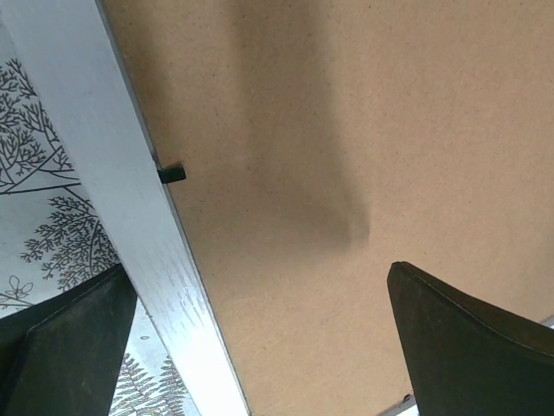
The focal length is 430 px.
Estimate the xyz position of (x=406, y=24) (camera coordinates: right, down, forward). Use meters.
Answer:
(0.039, -0.056, 0.130)

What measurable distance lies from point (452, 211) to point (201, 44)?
129 millimetres

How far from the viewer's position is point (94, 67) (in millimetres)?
98

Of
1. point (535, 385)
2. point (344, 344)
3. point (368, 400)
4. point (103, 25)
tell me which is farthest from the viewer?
point (368, 400)

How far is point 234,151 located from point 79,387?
0.07 m

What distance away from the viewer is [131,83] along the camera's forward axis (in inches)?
4.22

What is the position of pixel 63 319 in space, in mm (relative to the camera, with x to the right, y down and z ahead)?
(-47, 24, 92)

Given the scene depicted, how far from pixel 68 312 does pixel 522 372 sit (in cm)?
9.2

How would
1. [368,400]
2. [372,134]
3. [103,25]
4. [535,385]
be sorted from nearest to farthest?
[535,385] → [103,25] → [372,134] → [368,400]

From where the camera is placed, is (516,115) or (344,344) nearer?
(516,115)

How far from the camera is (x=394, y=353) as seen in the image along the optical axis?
9.04 inches

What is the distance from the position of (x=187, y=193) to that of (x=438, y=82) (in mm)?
93

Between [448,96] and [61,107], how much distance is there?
0.12 m

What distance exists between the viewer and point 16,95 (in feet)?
0.35

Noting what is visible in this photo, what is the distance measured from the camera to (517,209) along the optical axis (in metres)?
0.21

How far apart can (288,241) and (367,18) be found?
0.250 feet

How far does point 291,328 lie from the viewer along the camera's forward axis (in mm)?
179

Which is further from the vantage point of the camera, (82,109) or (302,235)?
(302,235)

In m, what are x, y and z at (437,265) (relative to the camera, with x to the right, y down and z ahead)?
(0.076, 0.027, 0.202)

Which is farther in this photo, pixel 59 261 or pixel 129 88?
pixel 59 261

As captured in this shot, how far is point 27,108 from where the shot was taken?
0.364 ft

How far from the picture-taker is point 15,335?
0.08 m

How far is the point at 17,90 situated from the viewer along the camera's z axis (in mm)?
108
